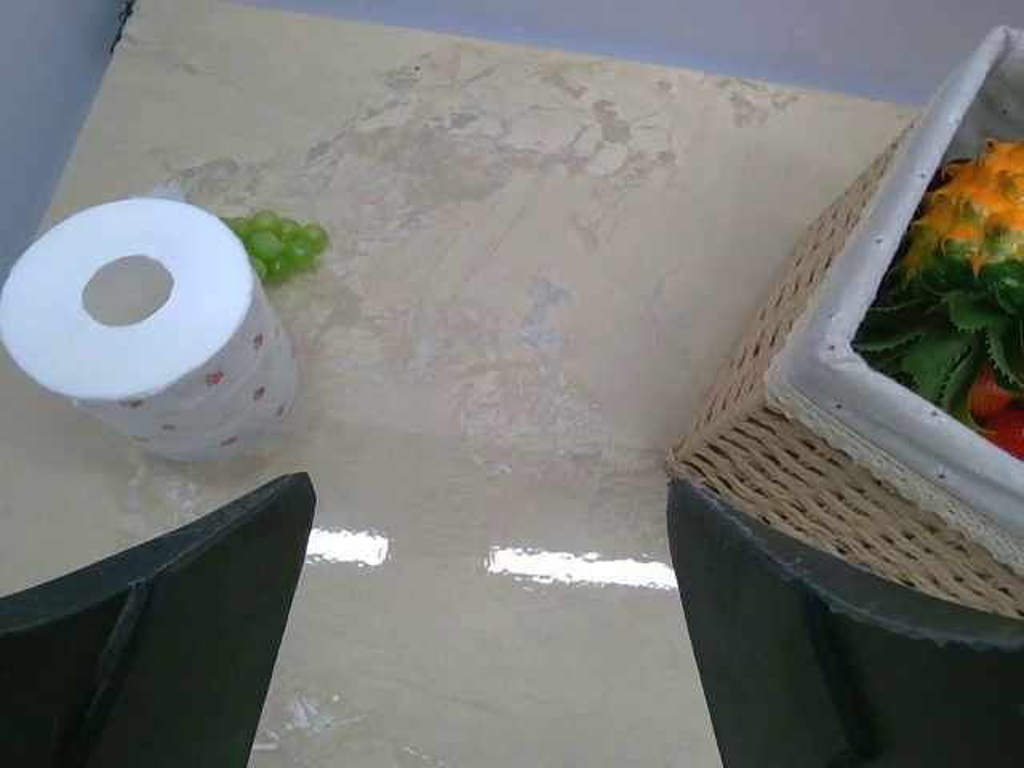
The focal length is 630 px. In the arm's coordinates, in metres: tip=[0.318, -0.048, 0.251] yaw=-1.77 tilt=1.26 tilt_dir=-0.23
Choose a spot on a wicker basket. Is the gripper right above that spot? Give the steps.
Wicker basket: pixel (800, 464)
Going straight down, the gripper lands at: (463, 594)
Offset right in the image ~ 0.164 m
Offset up in the image ~ 0.055 m
Image right, in the arm's axes = (cos(yaw), sin(yaw)) = (cos(-1.77), sin(-1.77)) = (-0.198, -0.980)
Image up, in the arm's axes = (-sin(yaw), cos(yaw)) = (0.980, -0.198)
Move = offset right * image right + offset up * image up = 0.164 * (-0.198, -0.980) + 0.055 * (0.980, -0.198) = (0.021, -0.172) m
Target = tip + move = (0.318, -0.048) + (0.021, -0.172) = (0.339, -0.220) m
Distance to move = sqrt(0.021**2 + (-0.172)**2) = 0.173 m
Lined up (within 0.02 m)? 0.173 >= 0.02, so no
